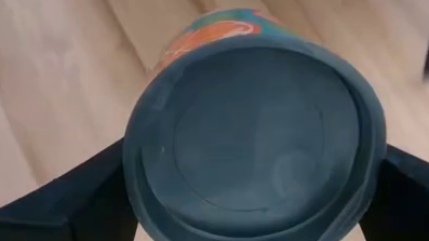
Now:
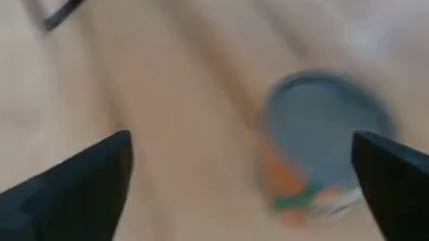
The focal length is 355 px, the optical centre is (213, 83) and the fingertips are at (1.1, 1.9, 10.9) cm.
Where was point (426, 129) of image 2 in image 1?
[325, 21]
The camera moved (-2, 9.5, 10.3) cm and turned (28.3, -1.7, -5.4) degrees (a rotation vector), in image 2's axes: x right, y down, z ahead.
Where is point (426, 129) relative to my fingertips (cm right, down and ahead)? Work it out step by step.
In image 1: (325, 21)
Lens distortion: small
With the camera's turn undone = (325, 21) rotated by (-28.3, 1.7, 5.4) degrees = (339, 213)
Parallax in x = 339 − 426 = -87 px
Pixels from centre = 339 − 213 = 126 px
Depth = (focal length × move right − pixels from centre × move ahead) ÷ parallax = (355 × (-2) − 126 × 10.3) ÷ (-87) = (-710 − 1297.8) ÷ (-87) = -2007.8 ÷ (-87) = 23.1 cm
Right of the camera = (x − centre x) × depth ÷ focal length = (426 − 213) × 23.1 ÷ 355 = 13.9 cm
Down from the camera = (y − centre y) × depth ÷ focal length = (129 − 83) × 23.1 ÷ 355 = 3.0 cm
From the fingertips = (right, down, depth) − fingertips = (13.9, 3.0, 23.1) − (1.1, 1.9, 10.9) = (12.8, 1.1, 12.2) cm
Would the fingertips close on that exact spot? no
